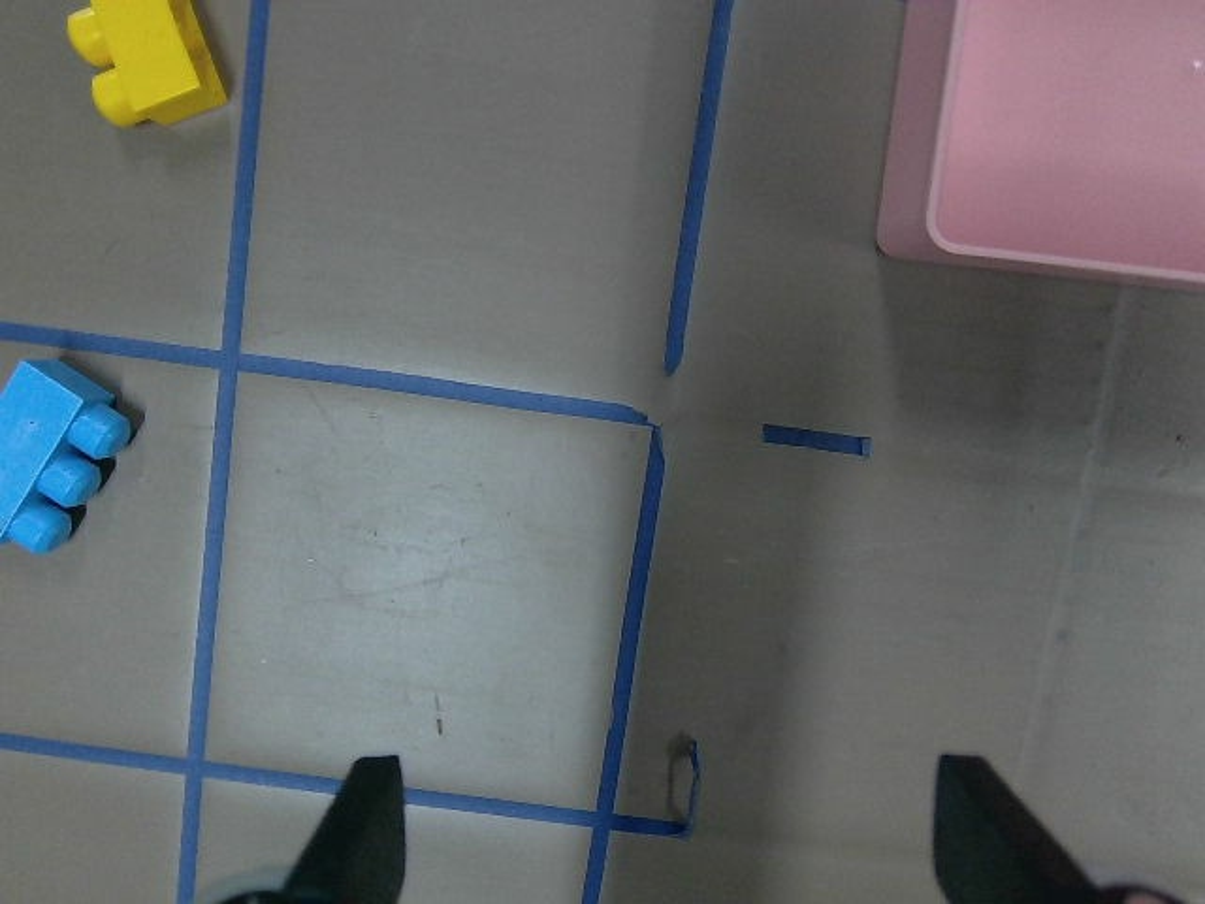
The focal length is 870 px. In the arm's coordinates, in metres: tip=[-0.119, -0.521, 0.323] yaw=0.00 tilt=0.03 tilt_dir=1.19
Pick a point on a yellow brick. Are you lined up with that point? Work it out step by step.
Yellow brick: at (149, 63)
Going straight down, the gripper lands at: (627, 509)
Error right in the image ≈ -0.234 m
Error up in the image ≈ 0.235 m
Image right, in the arm's axes = (cos(yaw), sin(yaw)) = (cos(0.00), sin(0.00)) = (1.000, 0.000)
Image up, in the arm's axes = (-sin(yaw), cos(yaw)) = (0.000, 1.000)
Move = error right × image right + error up × image up = -0.234 × (1.000, 0.000) + 0.235 × (0.000, 1.000) = (-0.234, 0.235) m
New position = tip + move = (-0.119, -0.521) + (-0.234, 0.235) = (-0.353, -0.286) m
Length of the move = √((-0.234)² + 0.235²) = 0.332 m
Lined up (within 0.02 m)? 0.332 ≥ 0.02, so no
